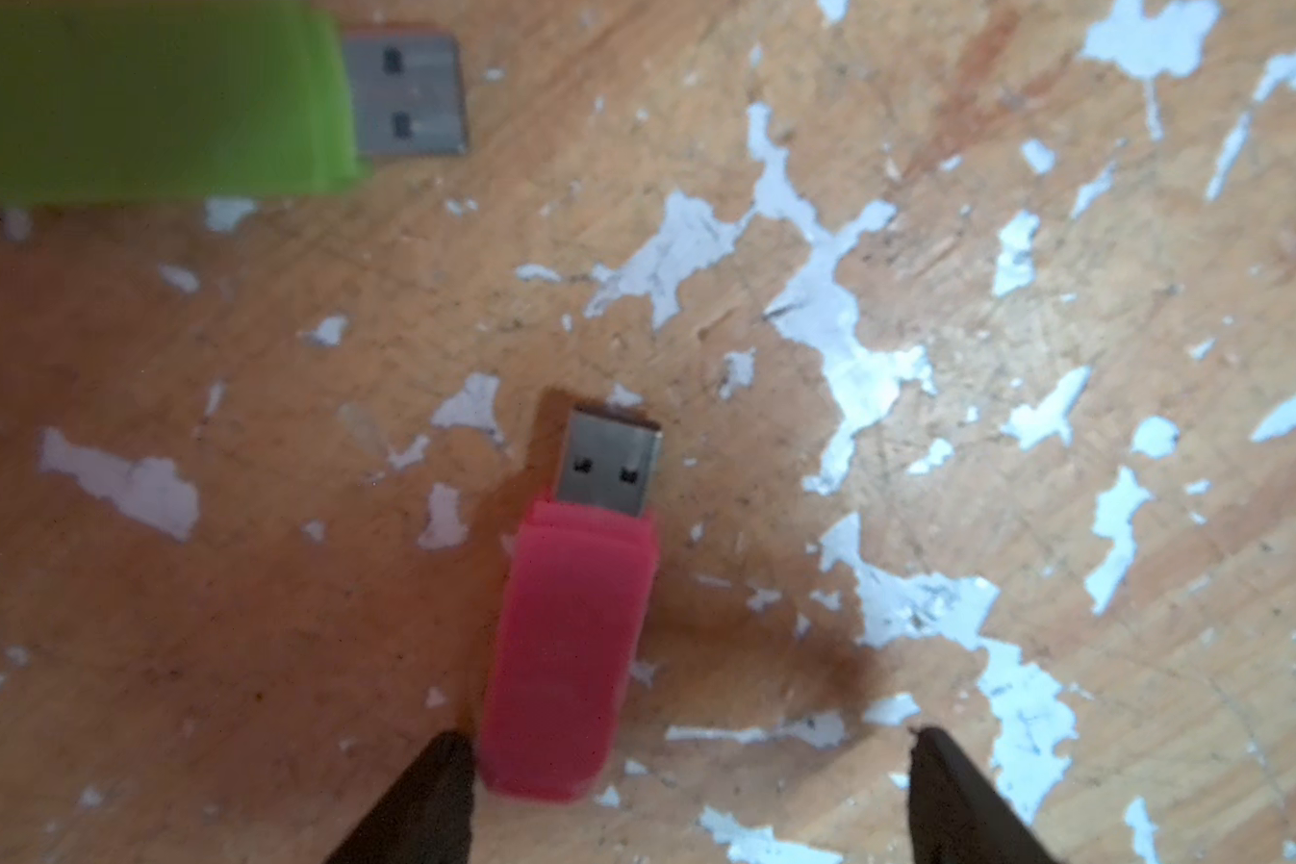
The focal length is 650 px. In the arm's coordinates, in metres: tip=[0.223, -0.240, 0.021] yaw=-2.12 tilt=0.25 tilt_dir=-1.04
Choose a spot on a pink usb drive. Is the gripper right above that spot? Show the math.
Pink usb drive: pixel (567, 630)
Where the gripper would land: (688, 739)
Gap right in the image: about -0.017 m
Gap up in the image: about 0.024 m
Image right, in the arm's axes = (cos(yaw), sin(yaw)) = (cos(-2.12), sin(-2.12)) = (-0.522, -0.853)
Image up, in the arm's axes = (-sin(yaw), cos(yaw)) = (0.853, -0.522)
Move = gap right * image right + gap up * image up = -0.017 * (-0.522, -0.853) + 0.024 * (0.853, -0.522) = (0.029, 0.002) m
Target = tip + move = (0.223, -0.240) + (0.029, 0.002) = (0.252, -0.238) m
Distance to move = sqrt(0.029^2 + 0.002^2) = 0.029 m
Lined up (within 0.02 m)? 0.029 >= 0.02, so no
